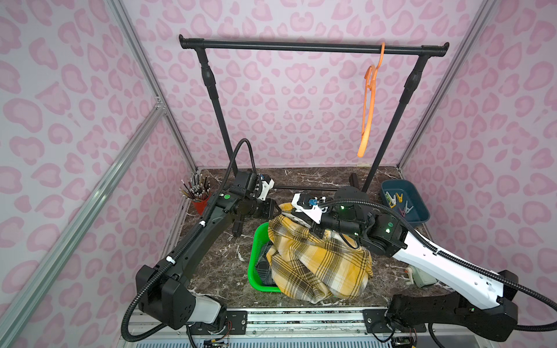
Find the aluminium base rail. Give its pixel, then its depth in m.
(264, 324), 0.765 m
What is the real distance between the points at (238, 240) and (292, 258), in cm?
32.8
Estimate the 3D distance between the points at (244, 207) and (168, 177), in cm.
64.2
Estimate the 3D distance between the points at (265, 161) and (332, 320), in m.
0.836
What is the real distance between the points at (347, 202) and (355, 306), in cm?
54.3
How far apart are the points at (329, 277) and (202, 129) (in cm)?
89.3
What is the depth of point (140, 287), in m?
0.413
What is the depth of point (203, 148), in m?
1.185
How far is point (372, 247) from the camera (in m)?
0.469
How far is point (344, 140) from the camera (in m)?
1.152
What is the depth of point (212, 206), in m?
0.522
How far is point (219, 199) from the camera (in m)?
0.553
